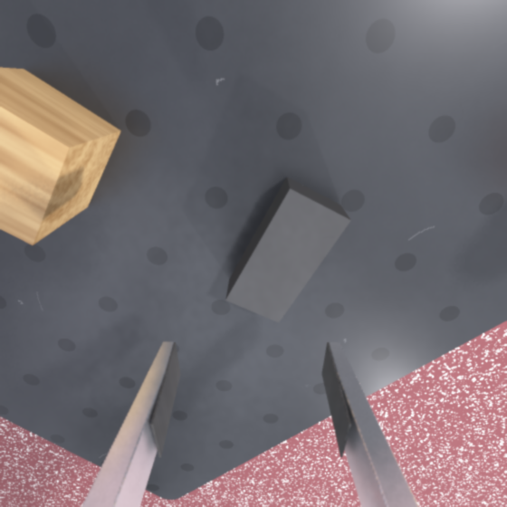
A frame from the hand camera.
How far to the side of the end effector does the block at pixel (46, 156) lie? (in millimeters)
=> left: 70mm
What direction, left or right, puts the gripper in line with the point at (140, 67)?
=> left
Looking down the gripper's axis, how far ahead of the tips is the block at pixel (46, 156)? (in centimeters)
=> approximately 1.5cm
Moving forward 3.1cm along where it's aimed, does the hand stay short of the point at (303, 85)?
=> yes
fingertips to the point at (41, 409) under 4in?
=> no
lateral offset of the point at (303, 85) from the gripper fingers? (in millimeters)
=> right: 23mm
